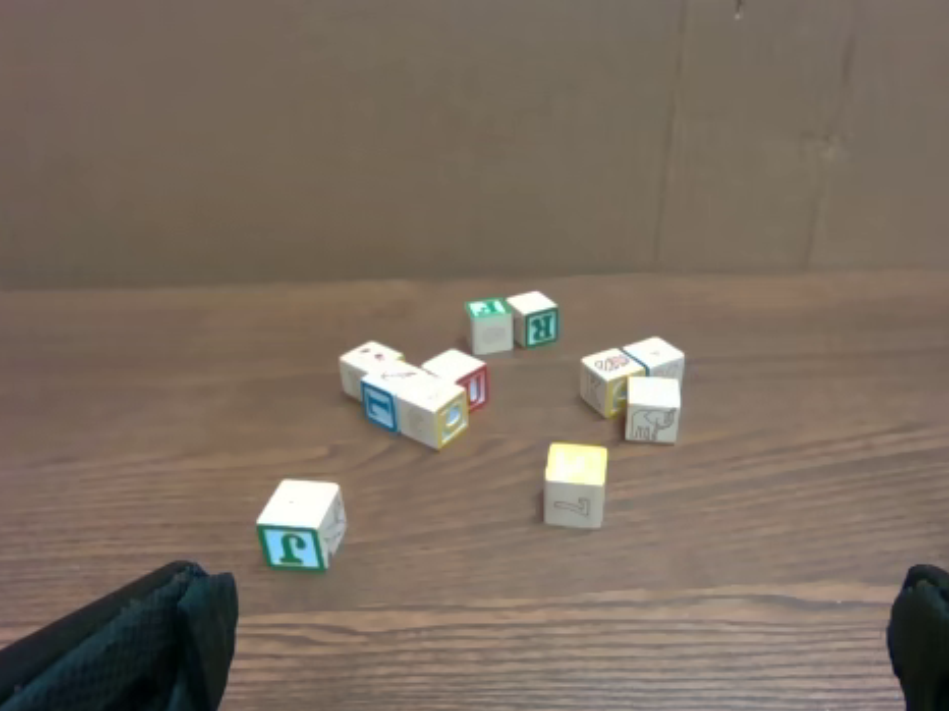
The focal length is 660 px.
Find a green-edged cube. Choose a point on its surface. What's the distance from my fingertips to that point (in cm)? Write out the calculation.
Where the fingertips would meet: at (531, 603), depth: about 9.5 cm
Green-edged cube: at (487, 312), depth: about 48.2 cm
Forward = object depth - fingertip depth = 48.2 - 9.5 = 38.7 cm
Right of the fingertips: about -3.6 cm
Down from the fingertips: about -7.5 cm
Total distance = sqrt(forward^2 + right^2 + down^2) = sqrt(38.7^2 + (-3.6)^2 + (-7.5)^2) = 39.6 cm
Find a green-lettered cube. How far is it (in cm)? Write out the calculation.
Location: (302, 518)
Edge pixels: (297, 570), (305, 480)
Span in the image = sqrt((305 - 297)^2 + (570 - 480)^2) = 90 px
Physical span: about 4.1 cm
Depth = focal length * physical span / span in the image = 660 * 4.1 / 90 = 30.1 cm
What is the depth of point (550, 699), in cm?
25.8
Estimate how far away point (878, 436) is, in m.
0.408
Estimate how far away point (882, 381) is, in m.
0.463
